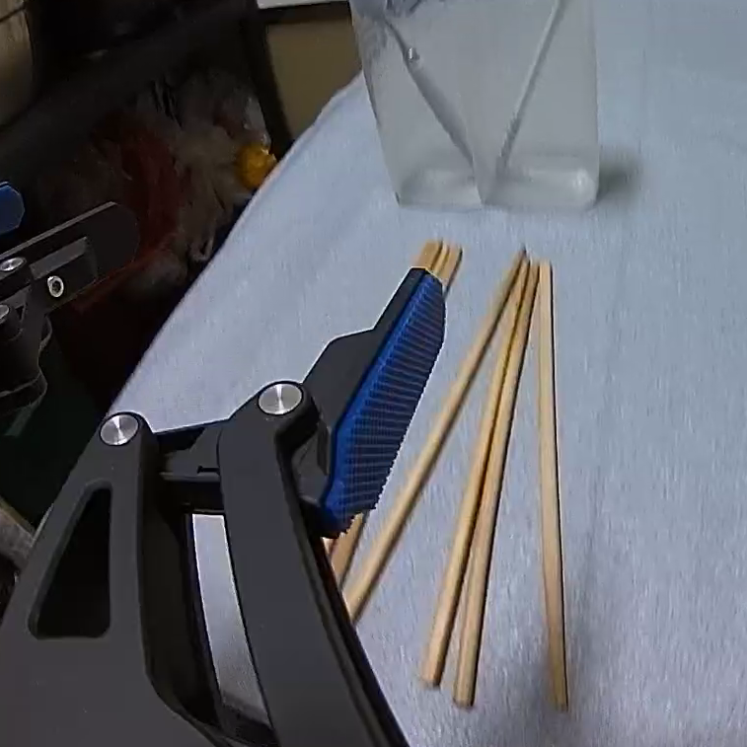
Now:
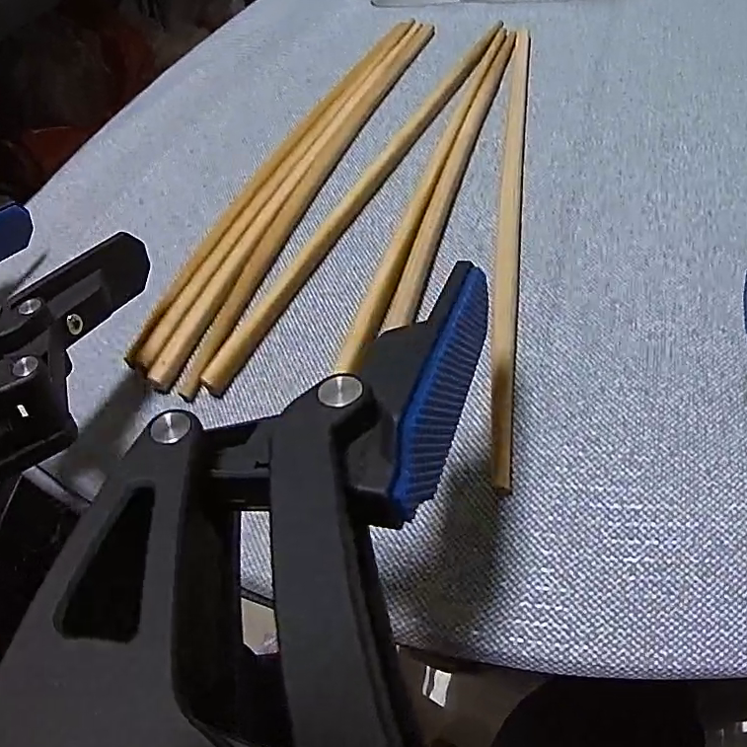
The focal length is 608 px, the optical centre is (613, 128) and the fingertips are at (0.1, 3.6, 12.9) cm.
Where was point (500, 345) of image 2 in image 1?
[551, 610]
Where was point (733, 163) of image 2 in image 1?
[733, 435]
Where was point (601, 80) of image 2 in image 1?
[617, 335]
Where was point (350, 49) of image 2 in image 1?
[384, 267]
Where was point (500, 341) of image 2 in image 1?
[555, 606]
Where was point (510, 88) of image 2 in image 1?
[538, 345]
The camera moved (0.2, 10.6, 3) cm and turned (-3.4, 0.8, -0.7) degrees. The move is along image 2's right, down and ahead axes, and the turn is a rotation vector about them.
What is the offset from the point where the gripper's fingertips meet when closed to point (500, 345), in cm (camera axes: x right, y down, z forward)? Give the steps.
In image 1: (551, 610)
Lens distortion: too large to triangulate
Depth ≈ 14.4 cm
Right of the camera ≈ -2.9 cm
Down from the camera ≈ 5.5 cm
Offset = (right, down, depth) - fingertips = (-2.9, 5.5, 14.4) - (0.1, 3.6, 12.9) = (-3.0, 1.9, 1.5) cm
Between the fingers? no
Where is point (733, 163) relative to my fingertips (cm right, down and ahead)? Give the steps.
In image 1: (733, 435)
Lens distortion: too large to triangulate
Depth ≈ 21.1 cm
Right of the camera = (x - centre x) × depth / focal length = (733 - 613) × 21.1 / 608 = 4.2 cm
Down from the camera = (y - centre y) × depth / focal length = (163 - 128) × 21.1 / 608 = 1.2 cm
Offset = (right, down, depth) - fingertips = (4.2, 1.2, 21.1) - (0.1, 3.6, 12.9) = (4.1, -2.4, 8.2) cm
Between the fingers? no
